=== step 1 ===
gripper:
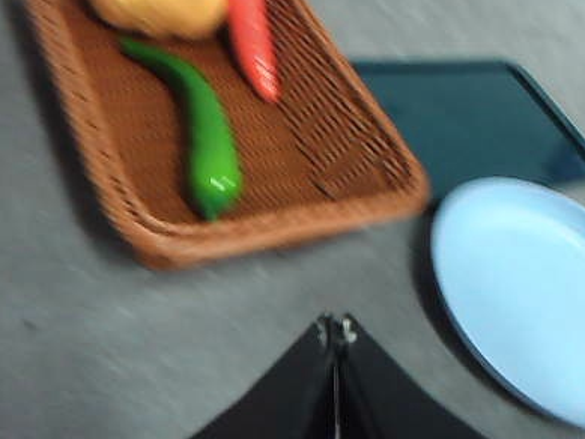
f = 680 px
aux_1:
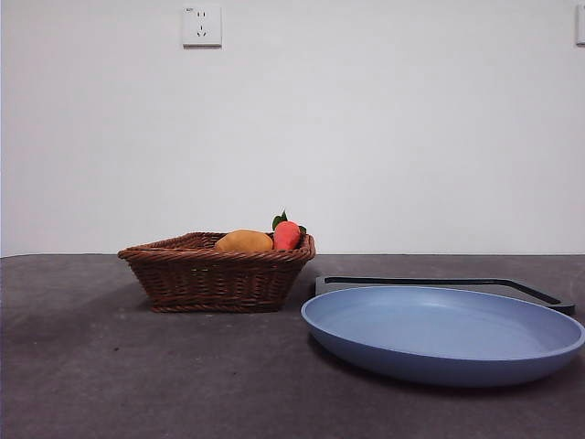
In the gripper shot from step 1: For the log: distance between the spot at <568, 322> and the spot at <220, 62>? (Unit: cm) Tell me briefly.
Estimated: 30.9 cm.
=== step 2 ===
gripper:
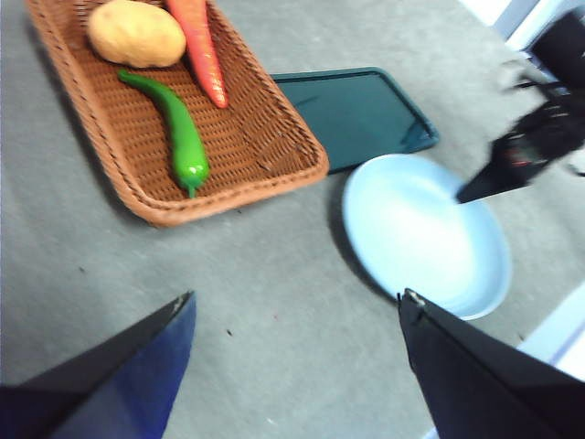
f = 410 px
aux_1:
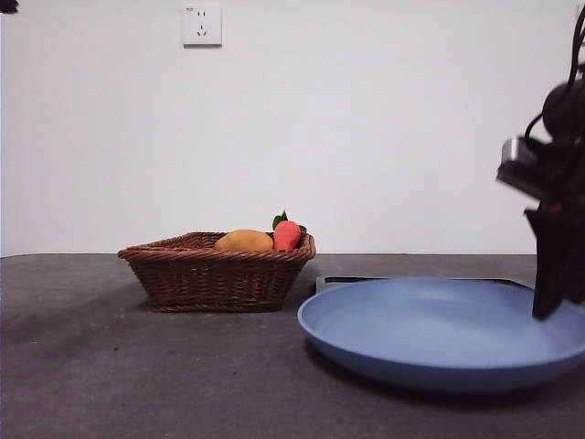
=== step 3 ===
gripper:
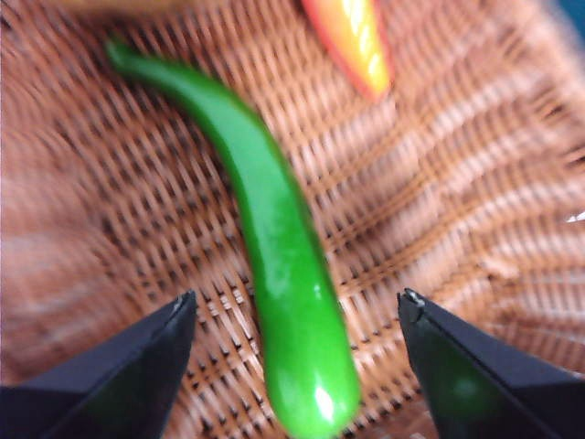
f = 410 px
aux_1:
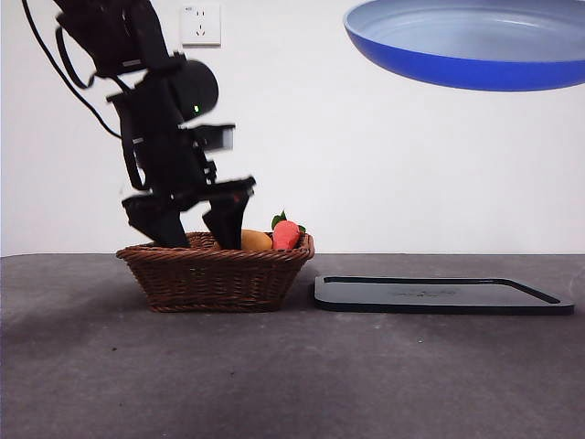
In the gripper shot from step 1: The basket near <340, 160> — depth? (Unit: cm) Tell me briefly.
45.0 cm, roughly.
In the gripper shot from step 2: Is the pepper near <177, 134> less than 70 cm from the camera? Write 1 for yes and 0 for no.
1
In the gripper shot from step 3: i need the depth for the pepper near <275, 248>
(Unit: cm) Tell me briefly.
That's 13.7 cm.
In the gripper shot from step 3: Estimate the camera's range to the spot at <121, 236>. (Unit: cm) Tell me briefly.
About 16.2 cm.
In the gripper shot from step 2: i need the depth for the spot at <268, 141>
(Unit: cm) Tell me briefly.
43.1 cm, roughly.
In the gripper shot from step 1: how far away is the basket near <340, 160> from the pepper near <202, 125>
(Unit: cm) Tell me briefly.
Approximately 9.5 cm.
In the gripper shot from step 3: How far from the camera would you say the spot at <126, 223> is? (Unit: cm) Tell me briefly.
I'd say 16.3 cm.
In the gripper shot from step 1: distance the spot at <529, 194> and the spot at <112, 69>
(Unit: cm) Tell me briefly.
Estimated: 31.7 cm.
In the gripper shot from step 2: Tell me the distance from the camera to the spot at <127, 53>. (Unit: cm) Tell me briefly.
The camera is 41.5 cm from the spot at <127, 53>.
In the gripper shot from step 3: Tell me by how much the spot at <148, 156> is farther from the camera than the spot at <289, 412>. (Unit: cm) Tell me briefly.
That's about 3.5 cm.
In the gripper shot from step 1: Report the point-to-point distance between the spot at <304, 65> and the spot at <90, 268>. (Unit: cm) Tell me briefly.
Looks like 20.9 cm.
